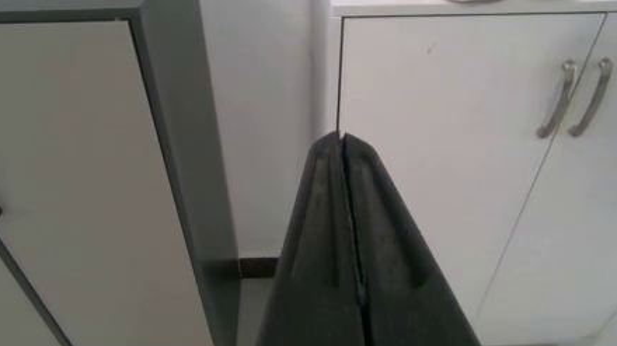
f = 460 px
camera-to-surface at (431, 140) distance:
446mm
the surface at (533, 171)-to-surface at (564, 317) depth gap:
237mm
closest between the surface at (84, 273) and the surface at (518, 154):
the surface at (518, 154)
